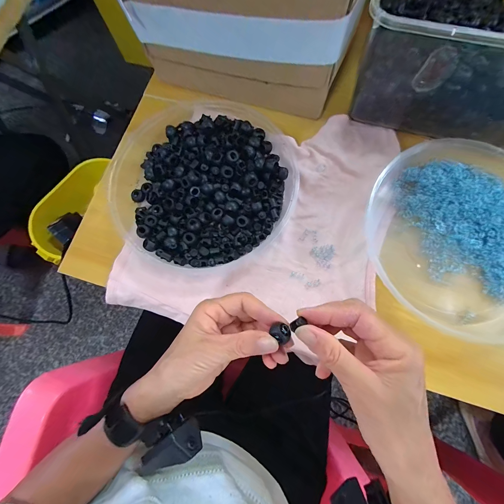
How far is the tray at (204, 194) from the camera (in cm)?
32.2
